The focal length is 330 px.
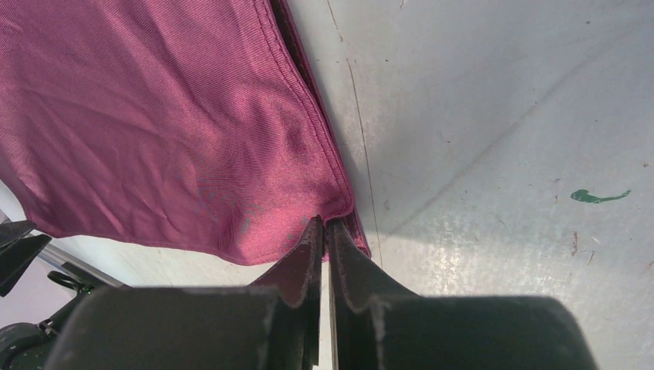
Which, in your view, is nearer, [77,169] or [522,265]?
[522,265]

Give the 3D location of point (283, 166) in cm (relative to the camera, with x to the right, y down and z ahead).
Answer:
(-2.0, -0.8, 14.2)

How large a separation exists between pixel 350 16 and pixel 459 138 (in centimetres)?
4.8

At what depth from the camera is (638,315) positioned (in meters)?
0.106

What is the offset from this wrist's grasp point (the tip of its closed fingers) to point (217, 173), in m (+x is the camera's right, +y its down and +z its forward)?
(-0.056, -0.023, 0.021)

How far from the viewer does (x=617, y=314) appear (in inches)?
4.30

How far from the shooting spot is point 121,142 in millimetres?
207

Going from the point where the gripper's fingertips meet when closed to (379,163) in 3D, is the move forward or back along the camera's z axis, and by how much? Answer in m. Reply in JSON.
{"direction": "back", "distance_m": 0.029}

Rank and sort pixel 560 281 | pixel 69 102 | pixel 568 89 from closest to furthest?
1. pixel 568 89
2. pixel 560 281
3. pixel 69 102

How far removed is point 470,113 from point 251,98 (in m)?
0.079

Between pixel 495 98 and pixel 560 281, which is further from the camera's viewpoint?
pixel 560 281

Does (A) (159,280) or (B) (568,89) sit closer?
(B) (568,89)

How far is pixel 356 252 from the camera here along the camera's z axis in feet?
0.334

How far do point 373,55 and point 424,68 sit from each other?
1.6cm

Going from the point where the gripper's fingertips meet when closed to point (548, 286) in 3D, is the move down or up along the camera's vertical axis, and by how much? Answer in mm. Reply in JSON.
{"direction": "down", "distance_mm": 19}

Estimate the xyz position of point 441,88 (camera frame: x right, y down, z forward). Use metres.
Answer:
(0.032, -0.028, 0.095)

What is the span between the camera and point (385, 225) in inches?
5.40

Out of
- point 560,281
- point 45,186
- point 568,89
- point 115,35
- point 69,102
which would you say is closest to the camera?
point 568,89

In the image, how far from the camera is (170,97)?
0.153 m

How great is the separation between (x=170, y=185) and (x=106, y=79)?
6.7 cm

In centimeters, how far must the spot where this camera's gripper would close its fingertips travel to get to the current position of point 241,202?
5.2

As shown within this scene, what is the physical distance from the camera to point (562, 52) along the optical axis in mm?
77

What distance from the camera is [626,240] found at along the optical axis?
9.4 cm

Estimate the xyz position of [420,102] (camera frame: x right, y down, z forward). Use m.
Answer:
(0.027, -0.025, 0.100)

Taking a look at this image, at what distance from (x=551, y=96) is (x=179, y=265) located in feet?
0.958

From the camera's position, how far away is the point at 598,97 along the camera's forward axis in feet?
0.257
